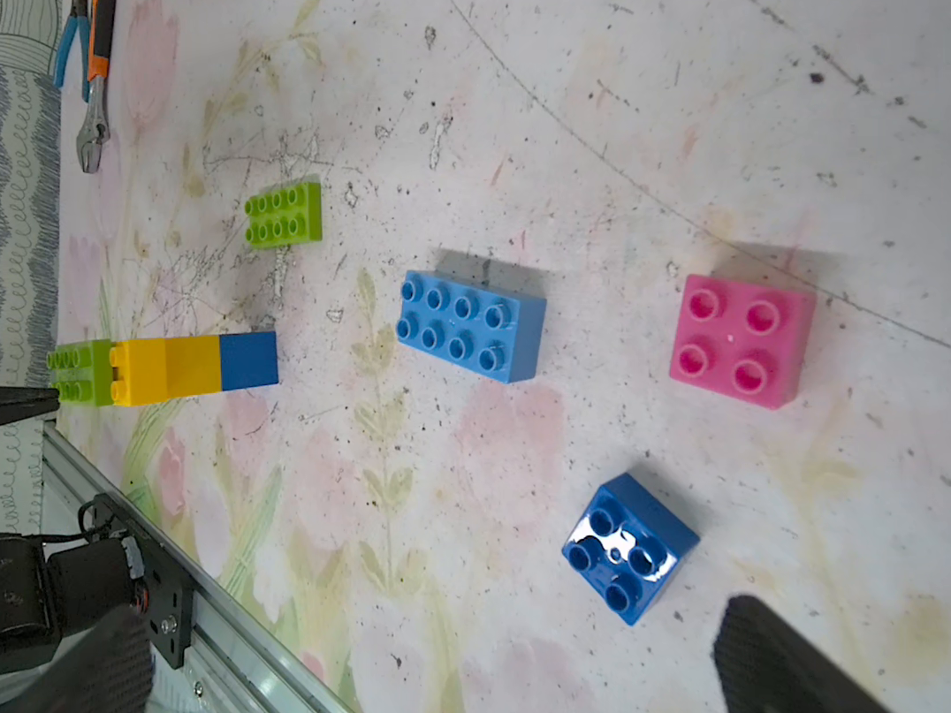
Robot, how far forward along the tool axis is the pink square @ (743,329) from your fingertips?
Approximately 0.090 metres.
Which direction, left or right, aligns the end effector with the pink square @ (743,329)?
Right.
